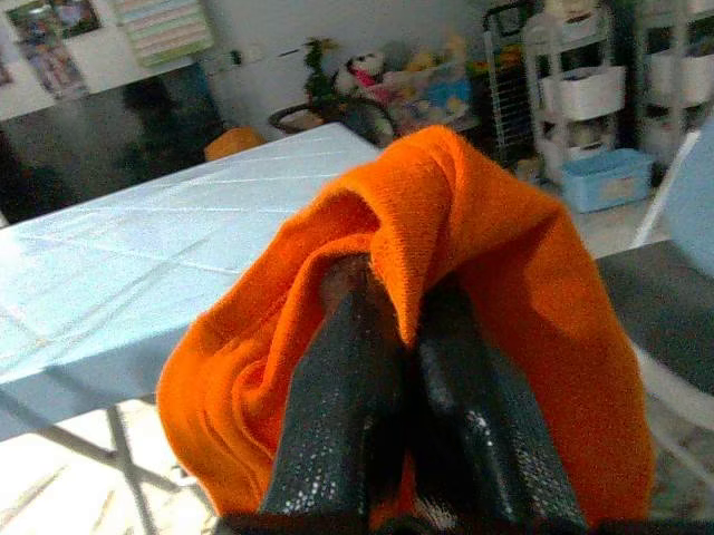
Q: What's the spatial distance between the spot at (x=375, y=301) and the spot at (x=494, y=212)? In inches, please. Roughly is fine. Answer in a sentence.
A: Measured point to point, the spot at (x=375, y=301) and the spot at (x=494, y=212) are 1 inch apart.
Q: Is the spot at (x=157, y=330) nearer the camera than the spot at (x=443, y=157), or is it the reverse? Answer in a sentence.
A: For the spot at (x=157, y=330) versus the spot at (x=443, y=157), closer to the camera is the spot at (x=443, y=157).
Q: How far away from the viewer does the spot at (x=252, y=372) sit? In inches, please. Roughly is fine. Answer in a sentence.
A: From the lens, the spot at (x=252, y=372) is about 4 inches away.
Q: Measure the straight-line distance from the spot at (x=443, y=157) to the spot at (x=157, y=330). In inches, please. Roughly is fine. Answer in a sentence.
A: The straight-line distance between the spot at (x=443, y=157) and the spot at (x=157, y=330) is 10 inches.
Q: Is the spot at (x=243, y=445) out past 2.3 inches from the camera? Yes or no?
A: yes
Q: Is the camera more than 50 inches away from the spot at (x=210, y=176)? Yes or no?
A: no
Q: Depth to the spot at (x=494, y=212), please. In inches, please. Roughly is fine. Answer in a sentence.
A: Measured from the camera, the spot at (x=494, y=212) is 3 inches away.
